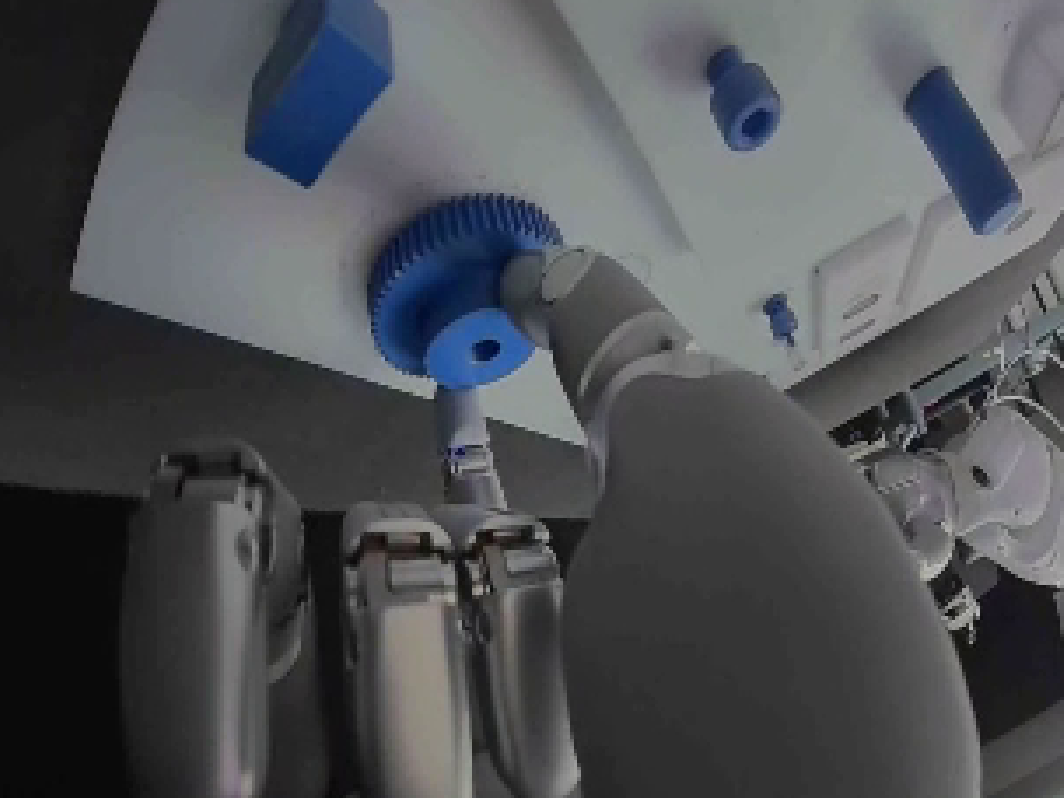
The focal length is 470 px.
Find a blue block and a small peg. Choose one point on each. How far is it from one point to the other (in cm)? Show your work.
Blue block: pixel (320, 71), depth ≈ 4.7 cm
Small peg: pixel (747, 96), depth ≈ 7.6 cm
Gap in the image plane ≈ 6.6 cm
Depth gap = 7.6 − 4.7 = 2.9 cm
Distance = √(gap in the image plane² + depth gap²) = √(6.6² + 2.9²) = 7.2 cm
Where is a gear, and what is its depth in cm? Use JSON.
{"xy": [474, 295], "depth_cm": 11.7}
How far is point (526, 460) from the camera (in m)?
0.30
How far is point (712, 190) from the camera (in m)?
0.12
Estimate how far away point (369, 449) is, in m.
0.21
